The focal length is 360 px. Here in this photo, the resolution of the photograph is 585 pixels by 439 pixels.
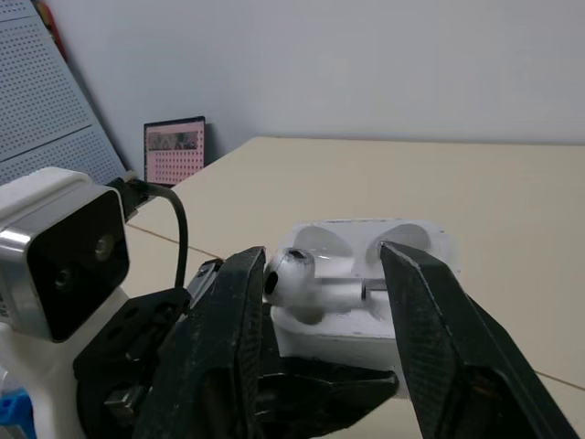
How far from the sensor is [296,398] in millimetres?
102

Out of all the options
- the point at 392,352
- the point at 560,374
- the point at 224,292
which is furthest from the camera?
the point at 560,374

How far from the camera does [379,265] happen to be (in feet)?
0.350

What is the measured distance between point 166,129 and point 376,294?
1099mm

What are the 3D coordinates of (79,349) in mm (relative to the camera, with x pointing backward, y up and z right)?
(-123, -45, -74)

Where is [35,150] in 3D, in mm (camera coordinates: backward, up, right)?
(-1213, 240, -885)

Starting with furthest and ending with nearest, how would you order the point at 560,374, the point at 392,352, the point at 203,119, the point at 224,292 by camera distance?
the point at 203,119, the point at 560,374, the point at 392,352, the point at 224,292

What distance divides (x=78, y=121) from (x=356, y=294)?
148.5 cm

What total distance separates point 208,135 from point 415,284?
3.248 feet

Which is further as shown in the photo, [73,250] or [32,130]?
[32,130]

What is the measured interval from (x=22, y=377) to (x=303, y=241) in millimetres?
99

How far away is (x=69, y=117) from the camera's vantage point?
1.271 meters

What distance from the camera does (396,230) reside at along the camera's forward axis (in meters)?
0.109

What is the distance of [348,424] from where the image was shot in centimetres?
10.6

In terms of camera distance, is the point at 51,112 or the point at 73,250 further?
the point at 51,112

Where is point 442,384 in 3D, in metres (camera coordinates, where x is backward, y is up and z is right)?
(-0.064, -0.030, 0.027)

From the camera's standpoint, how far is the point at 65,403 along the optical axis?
11.8cm

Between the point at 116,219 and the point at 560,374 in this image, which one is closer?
the point at 116,219

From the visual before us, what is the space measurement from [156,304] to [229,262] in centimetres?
6.3

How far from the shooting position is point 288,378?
102 mm

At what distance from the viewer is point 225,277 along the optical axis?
0.251 feet

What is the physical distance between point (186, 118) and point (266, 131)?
0.977 ft

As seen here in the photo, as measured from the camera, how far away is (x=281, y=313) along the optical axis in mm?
106
